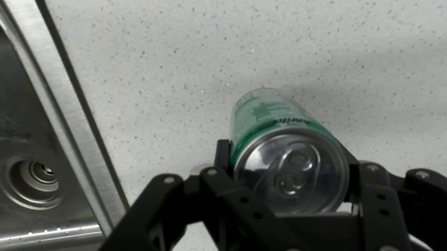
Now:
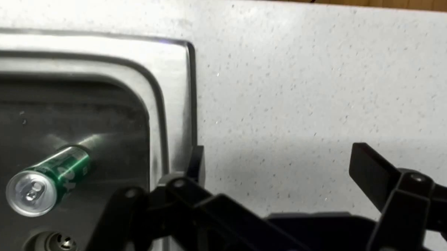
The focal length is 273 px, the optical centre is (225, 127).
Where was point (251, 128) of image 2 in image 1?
[117, 5]
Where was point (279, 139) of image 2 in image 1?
[154, 12]
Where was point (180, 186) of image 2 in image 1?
on the gripper
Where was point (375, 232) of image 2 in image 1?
on the gripper
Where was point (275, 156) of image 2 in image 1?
[156, 34]
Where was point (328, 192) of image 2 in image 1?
[232, 68]
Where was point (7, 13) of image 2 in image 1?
out of view
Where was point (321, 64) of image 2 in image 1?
out of view
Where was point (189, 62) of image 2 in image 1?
out of view
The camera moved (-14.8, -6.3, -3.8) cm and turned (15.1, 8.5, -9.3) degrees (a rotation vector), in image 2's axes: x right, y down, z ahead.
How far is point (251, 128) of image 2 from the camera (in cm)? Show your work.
In image 1: (117, 5)
Lens distortion: small
Without the rotation = (117, 5) rotated by (-15.1, -8.5, 9.3) degrees = (95, 61)
Shift in x = 95 - 251 = -156 px
Pixels from centre = 95 - 225 = -130 px
Depth = (focal length * move right - pixels from centre * move ahead) / shift = (273 * (-14.8) - (-130) * (-3.8)) / (-156) = (-4040.4 - 494) / (-156) = -4534.4 / (-156) = 29.1 cm
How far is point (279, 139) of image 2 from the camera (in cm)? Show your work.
In image 1: (154, 12)
Lens distortion: small
Without the rotation = (154, 12) rotated by (-15.1, -8.5, 9.3) degrees = (130, 74)
Shift in x = 130 - 279 = -149 px
Pixels from centre = 130 - 225 = -95 px
Depth = (focal length * move right - pixels from centre * move ahead) / shift = (273 * (-14.8) - (-95) * (-3.8)) / (-149) = (-4040.4 - 361) / (-149) = -4401.4 / (-149) = 29.5 cm
